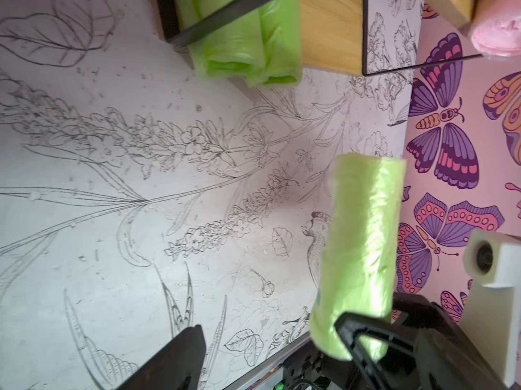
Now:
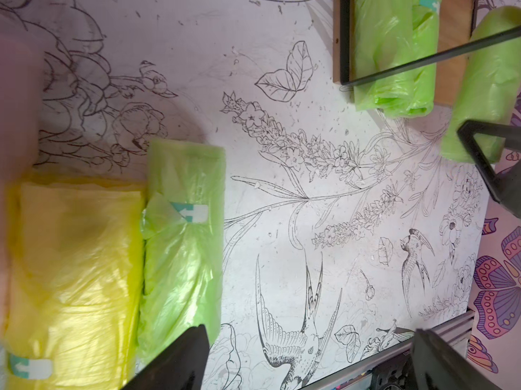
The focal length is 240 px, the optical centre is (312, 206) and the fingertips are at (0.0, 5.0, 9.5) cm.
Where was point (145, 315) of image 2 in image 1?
out of view
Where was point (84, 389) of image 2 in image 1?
out of view
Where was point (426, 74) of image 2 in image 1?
[282, 30]
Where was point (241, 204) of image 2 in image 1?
[4, 227]
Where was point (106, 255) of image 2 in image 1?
out of view
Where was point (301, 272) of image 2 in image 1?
[154, 292]
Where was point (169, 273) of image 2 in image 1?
out of view
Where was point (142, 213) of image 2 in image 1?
out of view
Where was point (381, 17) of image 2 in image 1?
out of view
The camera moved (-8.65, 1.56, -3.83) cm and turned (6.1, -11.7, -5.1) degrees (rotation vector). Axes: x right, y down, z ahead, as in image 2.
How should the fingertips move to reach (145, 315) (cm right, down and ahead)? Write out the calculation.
Match in image 1: out of view, so can't triangulate
Depth ≈ 14.0 cm
Right of the camera ≈ -9.7 cm
Down from the camera ≈ 6.0 cm
Offset = (right, down, depth) - fingertips = (-9.7, 6.0, 14.0) - (0.0, 5.0, 9.5) = (-9.7, 1.0, 4.5) cm
Between the fingers? no
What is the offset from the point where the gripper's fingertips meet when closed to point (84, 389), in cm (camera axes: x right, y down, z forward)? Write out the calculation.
Match in image 1: out of view, so can't triangulate
Depth ≈ 12.6 cm
Right of the camera ≈ -11.9 cm
Down from the camera ≈ 9.1 cm
Offset = (right, down, depth) - fingertips = (-11.9, 9.1, 12.6) - (0.0, 5.0, 9.5) = (-11.9, 4.1, 3.1) cm
Between the fingers? no
